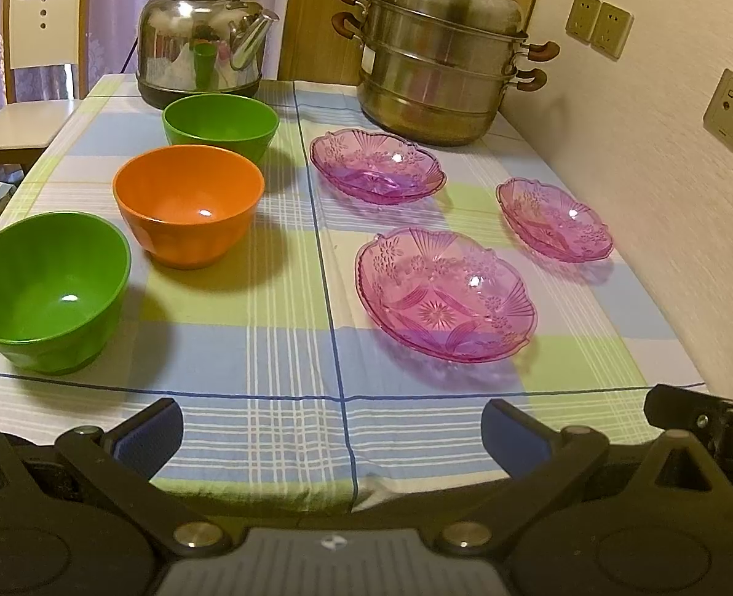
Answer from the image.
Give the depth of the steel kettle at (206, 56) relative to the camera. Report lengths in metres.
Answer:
approximately 0.631 m
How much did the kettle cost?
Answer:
Can't tell from the photo.
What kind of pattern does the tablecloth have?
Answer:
A plaid pattern with lines.
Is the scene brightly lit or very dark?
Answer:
Brightly lit.
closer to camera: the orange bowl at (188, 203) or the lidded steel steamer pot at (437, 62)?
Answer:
the orange bowl
